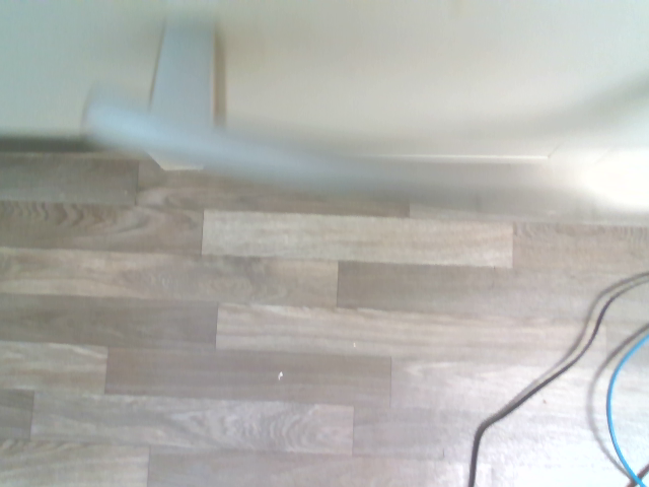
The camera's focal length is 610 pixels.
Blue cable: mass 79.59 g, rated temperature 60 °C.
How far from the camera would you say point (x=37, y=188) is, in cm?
Roughly 91 cm.

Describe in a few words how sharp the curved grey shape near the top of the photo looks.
Very blurry and out of focus.

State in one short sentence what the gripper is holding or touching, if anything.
The gripper isn't visibly holding or touching any object.

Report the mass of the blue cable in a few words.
79.59 g

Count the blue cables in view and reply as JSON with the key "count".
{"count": 1}

